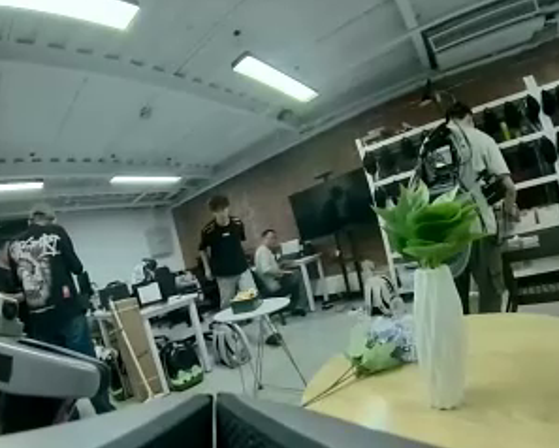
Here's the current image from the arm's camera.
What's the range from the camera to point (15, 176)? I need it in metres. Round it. 2.7m
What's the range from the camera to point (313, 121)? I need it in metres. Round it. 4.3m
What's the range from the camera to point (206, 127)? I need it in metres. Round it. 3.9m
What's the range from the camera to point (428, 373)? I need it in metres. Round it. 0.4m
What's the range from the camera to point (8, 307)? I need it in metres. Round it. 0.2m
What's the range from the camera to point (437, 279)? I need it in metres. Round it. 0.4m
